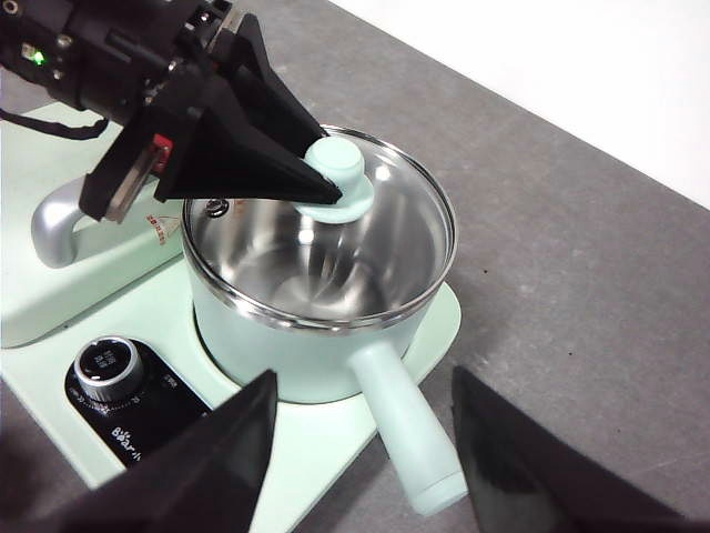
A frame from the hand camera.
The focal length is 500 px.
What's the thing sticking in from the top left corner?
a black robot gripper
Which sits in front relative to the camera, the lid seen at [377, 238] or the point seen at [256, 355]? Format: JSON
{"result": "point seen at [256, 355]"}
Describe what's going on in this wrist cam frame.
A black robot gripper coming in from the upper left is at the knob of a glass lid on a pale green pot. The pot sits on a matching countertop appliance with a control dial, all on a grey surface. Blurry dark fingers of the camera's own gripper show along the bottom edge.
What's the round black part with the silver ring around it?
It's a control dial on the appliance's front panel.
